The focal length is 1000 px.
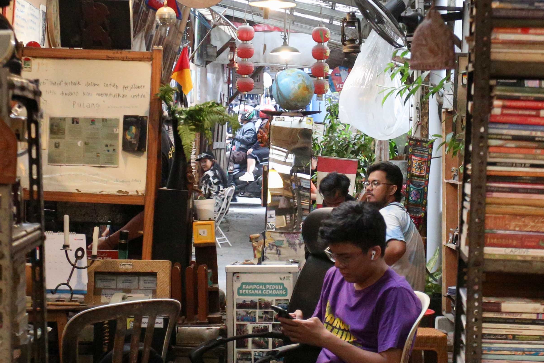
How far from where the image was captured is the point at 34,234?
2.81m

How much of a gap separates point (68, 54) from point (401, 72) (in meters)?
3.21

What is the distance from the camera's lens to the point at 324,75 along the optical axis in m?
14.8

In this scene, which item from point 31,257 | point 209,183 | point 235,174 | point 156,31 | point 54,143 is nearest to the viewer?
point 31,257

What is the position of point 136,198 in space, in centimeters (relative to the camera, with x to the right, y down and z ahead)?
(-68, 9, 501)

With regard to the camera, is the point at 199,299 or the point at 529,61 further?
the point at 199,299

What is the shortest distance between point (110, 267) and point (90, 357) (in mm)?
496

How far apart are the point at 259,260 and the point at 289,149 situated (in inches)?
89.6

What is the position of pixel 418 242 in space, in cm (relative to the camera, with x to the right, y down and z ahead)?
(92, 38, 622)

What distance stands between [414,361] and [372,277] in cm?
164

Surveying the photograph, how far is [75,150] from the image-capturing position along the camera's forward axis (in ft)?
16.5

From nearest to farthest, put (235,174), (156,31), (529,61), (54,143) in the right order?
(529,61)
(54,143)
(156,31)
(235,174)

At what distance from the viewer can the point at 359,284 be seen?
12.6 feet

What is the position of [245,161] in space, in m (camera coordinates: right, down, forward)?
(-0.56, -0.44, 21.76)

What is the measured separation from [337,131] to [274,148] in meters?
2.73

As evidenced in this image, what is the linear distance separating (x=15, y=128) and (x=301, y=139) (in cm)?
514

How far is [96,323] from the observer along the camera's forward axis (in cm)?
457

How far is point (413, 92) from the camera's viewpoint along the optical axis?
7261mm

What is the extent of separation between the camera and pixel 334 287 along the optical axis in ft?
13.4

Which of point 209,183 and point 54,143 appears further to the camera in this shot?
point 209,183

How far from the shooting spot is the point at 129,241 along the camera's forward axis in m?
5.11

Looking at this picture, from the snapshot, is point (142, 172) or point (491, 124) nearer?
point (491, 124)

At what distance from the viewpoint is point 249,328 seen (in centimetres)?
515
